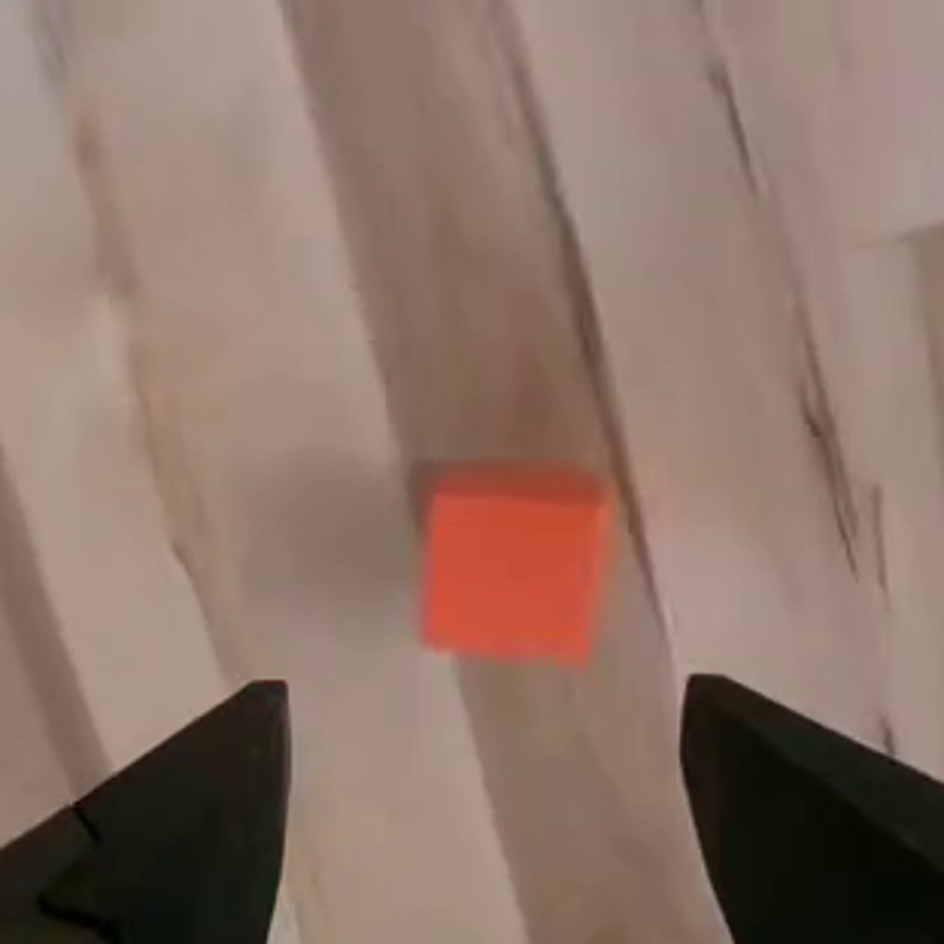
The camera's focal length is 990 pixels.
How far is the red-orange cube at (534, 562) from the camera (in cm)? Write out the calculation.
Actual span ≈ 3.0 cm
Edge pixels: (427, 554), (602, 568)
Span in the image = √((602 - 427)² + (568 - 554)²) = 176 px
Depth = focal length · actual span / span in the image = 990 · 3.0 / 176 = 16.9 cm
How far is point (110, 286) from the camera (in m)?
0.204
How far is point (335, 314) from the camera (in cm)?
19.6
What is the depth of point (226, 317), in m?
0.201
